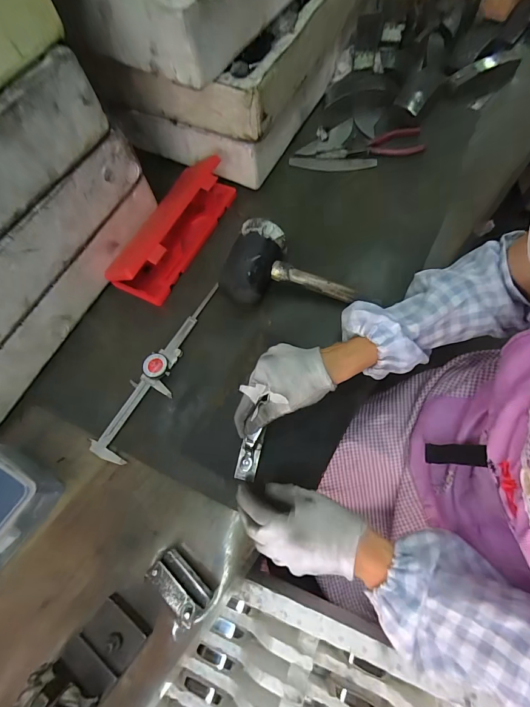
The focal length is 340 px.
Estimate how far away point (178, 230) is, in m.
0.510
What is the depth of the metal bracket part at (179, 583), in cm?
36.8
